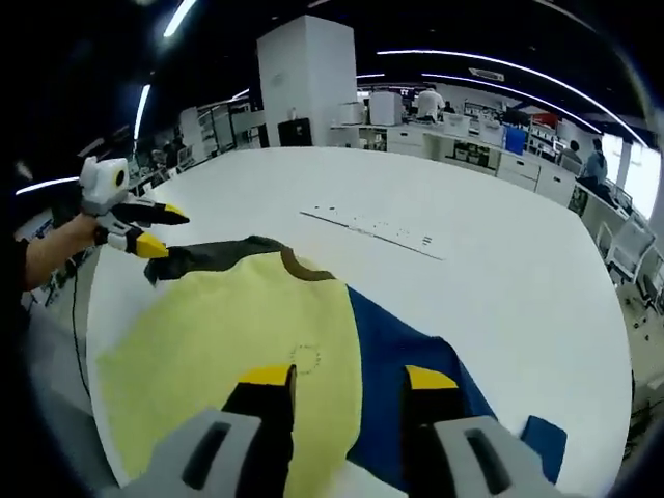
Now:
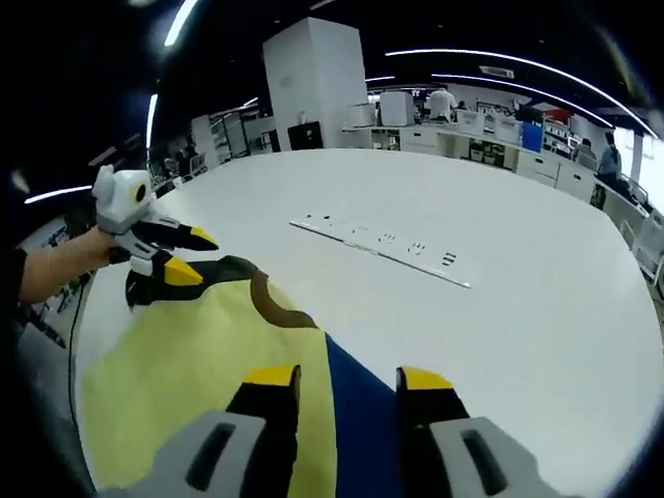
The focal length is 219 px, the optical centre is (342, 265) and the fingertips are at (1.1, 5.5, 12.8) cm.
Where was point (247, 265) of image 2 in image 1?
[271, 241]
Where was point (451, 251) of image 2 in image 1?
[429, 235]
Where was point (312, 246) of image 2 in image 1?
[323, 230]
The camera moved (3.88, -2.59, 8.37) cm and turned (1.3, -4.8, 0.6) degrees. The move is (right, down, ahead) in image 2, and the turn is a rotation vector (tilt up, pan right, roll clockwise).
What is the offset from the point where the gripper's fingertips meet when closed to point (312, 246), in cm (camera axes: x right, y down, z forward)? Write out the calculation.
Same point in image 1: (323, 230)
Lens distortion: small
Without the rotation = (323, 230) rotated by (-1.3, 4.8, -0.6) degrees = (341, 235)
Shift in x = 341 - 312 = 29 px
Pixels from centre = 341 - 342 = -1 px
Depth = (focal length * move right - pixels from centre * move ahead) / shift = (219 * 3.88 - (-1) * 8.37) / 29 = (849.72 - (-8.37)) / 29 = 858.09 / 29 = 29.6 cm
Right of the camera = (x - centre x) * depth / focal length = (312 - 342) * 29.6 / 219 = -4.1 cm
Down from the camera = (y - centre y) * depth / focal length = (246 - 265) * 29.6 / 219 = -2.6 cm
From the fingertips = (right, down, depth) - fingertips = (-4.1, -2.6, 29.6) - (1.1, 5.5, 12.8) = (-5.2, -8.1, 16.8) cm
Would the fingertips close on that exact spot? no
